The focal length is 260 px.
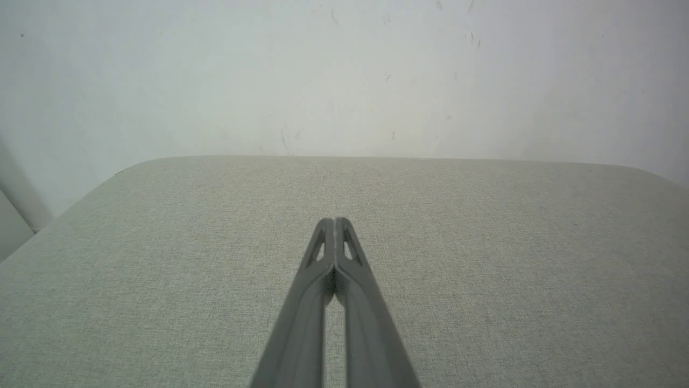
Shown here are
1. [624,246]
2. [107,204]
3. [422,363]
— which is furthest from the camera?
[107,204]

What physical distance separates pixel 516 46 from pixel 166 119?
2.519 feet

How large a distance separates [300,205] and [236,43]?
37.5 centimetres

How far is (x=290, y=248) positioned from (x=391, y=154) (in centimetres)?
46.6

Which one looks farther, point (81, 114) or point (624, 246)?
point (81, 114)

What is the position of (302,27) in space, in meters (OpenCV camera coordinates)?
(-0.076, -0.304, 0.499)

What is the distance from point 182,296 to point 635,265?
0.433 metres

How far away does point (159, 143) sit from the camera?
2.032 feet

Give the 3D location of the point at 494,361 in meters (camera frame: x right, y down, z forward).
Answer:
(0.111, 0.127, 0.188)

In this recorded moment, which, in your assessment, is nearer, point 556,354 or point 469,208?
point 556,354

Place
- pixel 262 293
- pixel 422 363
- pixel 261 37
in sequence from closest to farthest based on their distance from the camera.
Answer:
1. pixel 422 363
2. pixel 262 293
3. pixel 261 37

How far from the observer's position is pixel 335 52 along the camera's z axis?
1.732 feet

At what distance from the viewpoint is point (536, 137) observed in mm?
660

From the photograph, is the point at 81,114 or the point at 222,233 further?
the point at 81,114

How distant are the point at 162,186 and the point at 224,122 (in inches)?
9.93

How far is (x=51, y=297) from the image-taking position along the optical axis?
9.02 inches

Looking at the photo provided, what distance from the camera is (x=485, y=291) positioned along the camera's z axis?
0.234 m

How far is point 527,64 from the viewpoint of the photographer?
21.88 inches

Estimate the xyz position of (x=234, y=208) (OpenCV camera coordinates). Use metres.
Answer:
(-0.137, 0.027, 0.337)

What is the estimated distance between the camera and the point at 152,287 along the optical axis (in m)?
0.232

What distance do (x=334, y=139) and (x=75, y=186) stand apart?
0.677 m

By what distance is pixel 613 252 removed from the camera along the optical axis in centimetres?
26.6

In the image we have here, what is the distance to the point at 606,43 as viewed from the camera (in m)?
0.533
